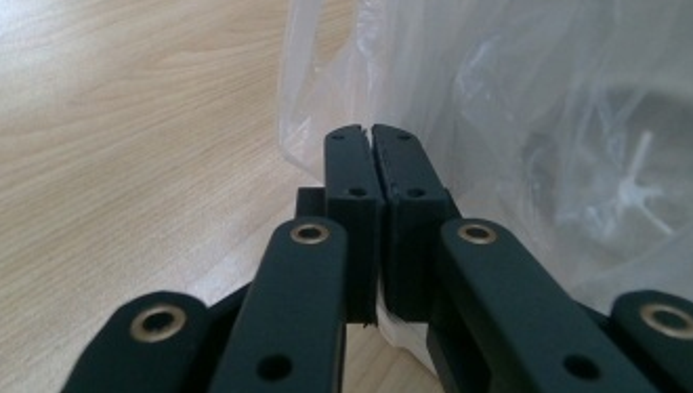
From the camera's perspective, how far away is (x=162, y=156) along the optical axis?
0.198 meters

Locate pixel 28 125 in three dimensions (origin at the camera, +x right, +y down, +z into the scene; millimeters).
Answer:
(-137, -31, 191)

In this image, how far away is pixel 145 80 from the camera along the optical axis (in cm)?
21.9

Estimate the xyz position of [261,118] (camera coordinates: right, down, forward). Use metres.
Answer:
(-0.042, -0.038, 0.222)

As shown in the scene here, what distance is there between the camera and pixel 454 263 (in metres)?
0.072

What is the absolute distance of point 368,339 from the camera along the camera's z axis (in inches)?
6.84

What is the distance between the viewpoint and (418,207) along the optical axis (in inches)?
3.31

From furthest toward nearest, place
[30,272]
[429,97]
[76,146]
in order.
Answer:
[76,146], [30,272], [429,97]

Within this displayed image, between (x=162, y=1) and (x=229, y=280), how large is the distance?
6.89 inches

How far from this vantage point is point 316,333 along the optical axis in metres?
0.057

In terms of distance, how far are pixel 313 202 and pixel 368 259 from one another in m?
0.019

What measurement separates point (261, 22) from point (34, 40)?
116 mm

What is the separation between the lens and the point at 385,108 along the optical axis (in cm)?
13.4

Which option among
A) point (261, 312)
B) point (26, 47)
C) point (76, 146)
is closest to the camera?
point (261, 312)

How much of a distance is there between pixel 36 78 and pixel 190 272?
0.123 m

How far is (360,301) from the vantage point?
88 millimetres

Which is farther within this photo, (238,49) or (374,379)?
(238,49)

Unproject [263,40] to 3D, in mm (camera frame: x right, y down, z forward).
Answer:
(-47, -88, 254)

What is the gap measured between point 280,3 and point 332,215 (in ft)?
0.756

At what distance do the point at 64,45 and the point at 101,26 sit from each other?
0.023m

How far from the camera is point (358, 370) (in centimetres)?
16.6

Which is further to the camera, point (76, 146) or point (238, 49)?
point (238, 49)

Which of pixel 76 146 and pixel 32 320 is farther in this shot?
pixel 76 146
